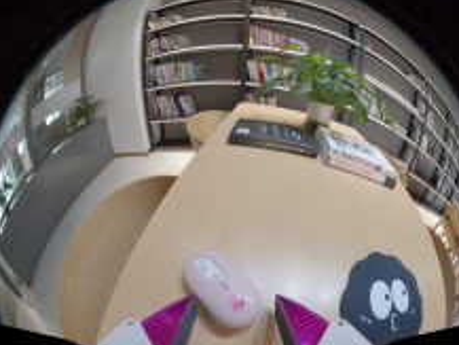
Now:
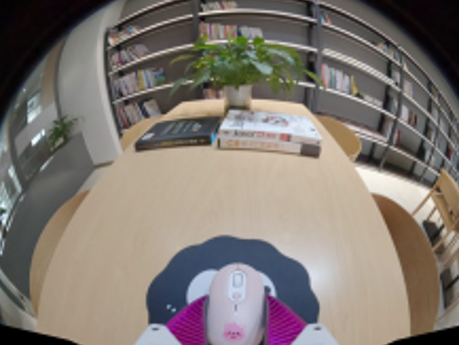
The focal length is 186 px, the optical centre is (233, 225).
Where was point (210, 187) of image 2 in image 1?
[344, 204]
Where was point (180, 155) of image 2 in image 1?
[293, 162]
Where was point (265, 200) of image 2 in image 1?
[382, 223]
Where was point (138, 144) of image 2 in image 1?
[232, 137]
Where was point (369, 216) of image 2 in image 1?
[427, 242]
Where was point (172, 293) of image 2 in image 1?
[359, 304]
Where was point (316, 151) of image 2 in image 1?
[392, 184]
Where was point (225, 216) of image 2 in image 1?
[367, 235]
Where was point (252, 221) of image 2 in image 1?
[383, 240]
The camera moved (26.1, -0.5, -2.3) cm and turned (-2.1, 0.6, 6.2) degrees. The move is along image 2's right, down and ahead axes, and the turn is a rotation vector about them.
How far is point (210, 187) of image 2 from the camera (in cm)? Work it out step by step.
In image 1: (344, 204)
Lens distortion: too large to triangulate
Depth: about 35.2 cm
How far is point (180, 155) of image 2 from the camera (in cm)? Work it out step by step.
In image 1: (293, 162)
Lens distortion: too large to triangulate
Depth: about 44.1 cm
